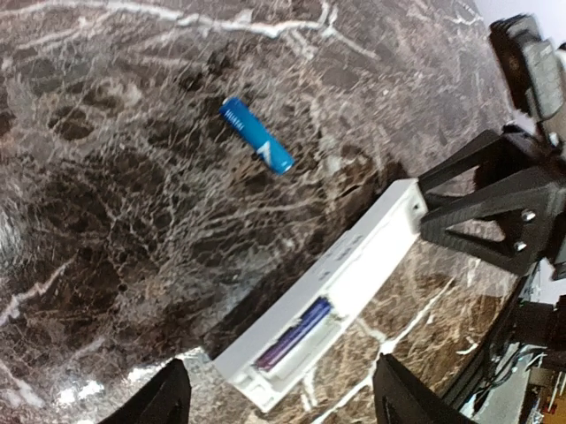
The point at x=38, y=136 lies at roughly 3.7 inches from the camera.
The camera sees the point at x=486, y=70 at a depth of 12.4 inches.
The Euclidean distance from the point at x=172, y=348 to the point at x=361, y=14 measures 9.6 inches.
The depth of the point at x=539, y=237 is 4.8 inches.
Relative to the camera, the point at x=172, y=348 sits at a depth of 4.8 inches.
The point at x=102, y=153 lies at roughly 4.3 inches from the camera.
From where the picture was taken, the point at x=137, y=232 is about 4.6 inches away.
